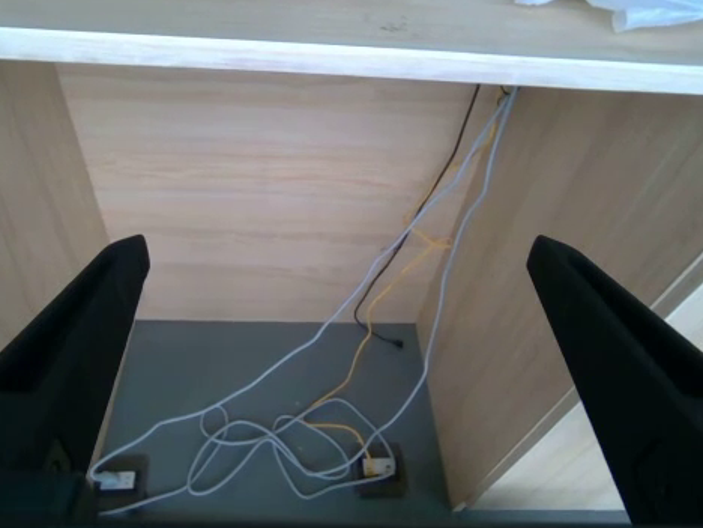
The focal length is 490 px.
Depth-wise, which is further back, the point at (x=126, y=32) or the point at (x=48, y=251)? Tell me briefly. The point at (x=48, y=251) is the more distant one.
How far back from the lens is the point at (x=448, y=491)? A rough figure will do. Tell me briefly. It's about 111 centimeters away.
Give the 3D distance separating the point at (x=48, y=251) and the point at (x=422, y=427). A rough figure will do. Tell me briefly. It's about 87 centimeters.
